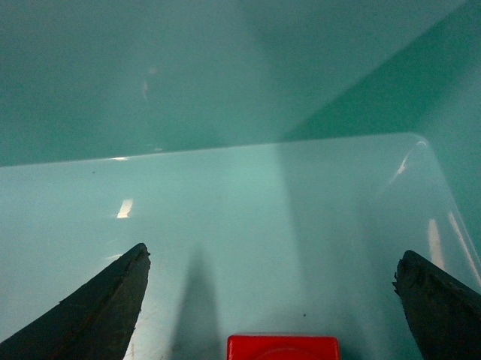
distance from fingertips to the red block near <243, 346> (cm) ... 3
